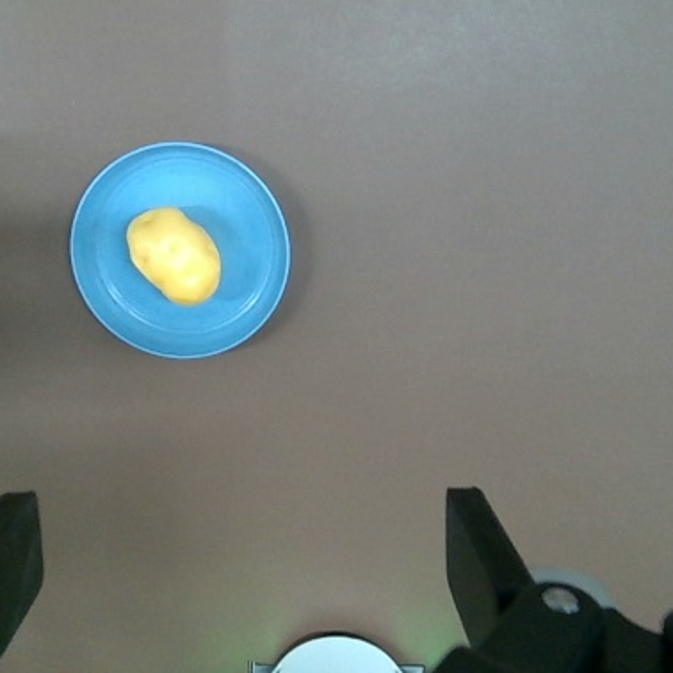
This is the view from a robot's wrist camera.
[INFO] the yellow potato side relative to gripper (left/right): Left.
[INFO] depth to the yellow potato: 57 cm.
